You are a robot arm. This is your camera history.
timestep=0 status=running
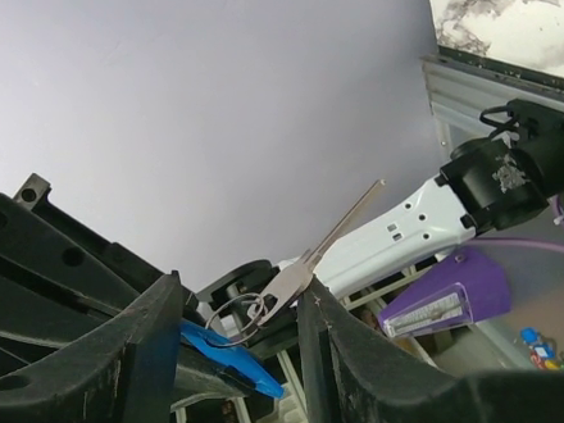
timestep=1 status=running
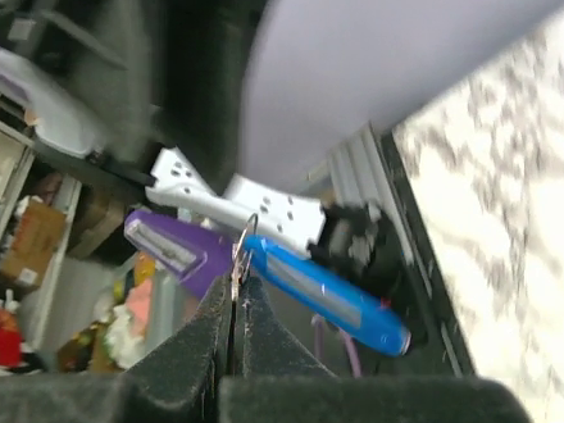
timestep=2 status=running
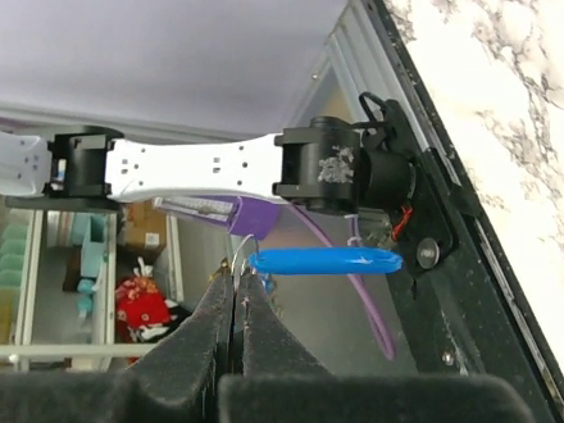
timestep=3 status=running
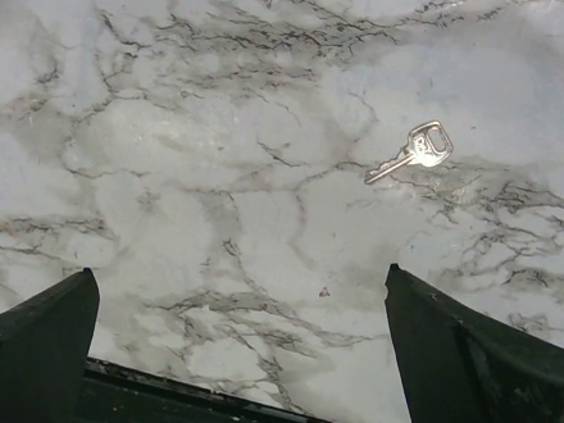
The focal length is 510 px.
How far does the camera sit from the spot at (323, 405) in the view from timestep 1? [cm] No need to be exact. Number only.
3

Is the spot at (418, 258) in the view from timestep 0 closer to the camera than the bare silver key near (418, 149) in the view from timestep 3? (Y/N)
N

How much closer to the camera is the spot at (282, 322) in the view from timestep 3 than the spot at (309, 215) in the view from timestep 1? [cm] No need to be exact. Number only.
21

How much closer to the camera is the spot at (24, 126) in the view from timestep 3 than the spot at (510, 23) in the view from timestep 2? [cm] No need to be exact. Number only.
13

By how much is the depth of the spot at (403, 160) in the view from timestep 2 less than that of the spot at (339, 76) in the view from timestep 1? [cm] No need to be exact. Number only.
24

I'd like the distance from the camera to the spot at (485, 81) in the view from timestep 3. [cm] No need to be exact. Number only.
28

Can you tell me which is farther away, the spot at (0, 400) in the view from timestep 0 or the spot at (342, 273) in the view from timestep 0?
spot at (342, 273) in the view from timestep 0

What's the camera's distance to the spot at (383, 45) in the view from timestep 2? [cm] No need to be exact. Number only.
62

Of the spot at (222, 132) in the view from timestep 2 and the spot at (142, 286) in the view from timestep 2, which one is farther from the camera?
spot at (142, 286) in the view from timestep 2

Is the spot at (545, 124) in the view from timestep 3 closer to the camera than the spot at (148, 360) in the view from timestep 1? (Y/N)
N

